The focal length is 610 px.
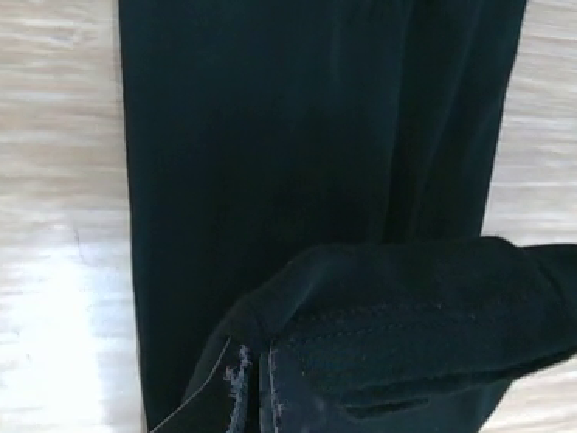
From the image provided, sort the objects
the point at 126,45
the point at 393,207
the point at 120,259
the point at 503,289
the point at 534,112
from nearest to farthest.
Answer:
the point at 503,289 < the point at 126,45 < the point at 120,259 < the point at 393,207 < the point at 534,112

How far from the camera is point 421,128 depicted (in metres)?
0.260

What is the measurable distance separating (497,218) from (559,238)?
44 millimetres

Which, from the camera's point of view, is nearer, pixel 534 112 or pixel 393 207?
pixel 393 207

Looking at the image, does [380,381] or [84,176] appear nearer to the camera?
[380,381]

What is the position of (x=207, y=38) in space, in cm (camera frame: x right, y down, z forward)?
(-2.9, -6.4, 22.4)

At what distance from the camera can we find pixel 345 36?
24.6 cm

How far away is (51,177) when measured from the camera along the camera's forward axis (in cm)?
22.0

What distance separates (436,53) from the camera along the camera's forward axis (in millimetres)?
255

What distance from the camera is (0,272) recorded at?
0.221 m

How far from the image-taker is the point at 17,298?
0.740 feet

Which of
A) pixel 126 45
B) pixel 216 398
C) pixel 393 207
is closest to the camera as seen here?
pixel 216 398

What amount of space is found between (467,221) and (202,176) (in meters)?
0.126

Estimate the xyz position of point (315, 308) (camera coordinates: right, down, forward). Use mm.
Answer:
(7, 25, 165)

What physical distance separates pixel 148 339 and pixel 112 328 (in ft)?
0.049

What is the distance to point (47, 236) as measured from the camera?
0.225 metres

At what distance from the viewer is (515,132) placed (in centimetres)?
28.8

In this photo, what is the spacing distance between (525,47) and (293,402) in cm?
23.6

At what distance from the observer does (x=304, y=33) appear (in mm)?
239

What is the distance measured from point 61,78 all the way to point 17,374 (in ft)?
0.377

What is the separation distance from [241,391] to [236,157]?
14.6 cm

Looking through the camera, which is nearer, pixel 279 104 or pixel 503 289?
pixel 503 289

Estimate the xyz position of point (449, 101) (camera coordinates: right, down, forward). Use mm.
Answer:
(67, -47, 260)
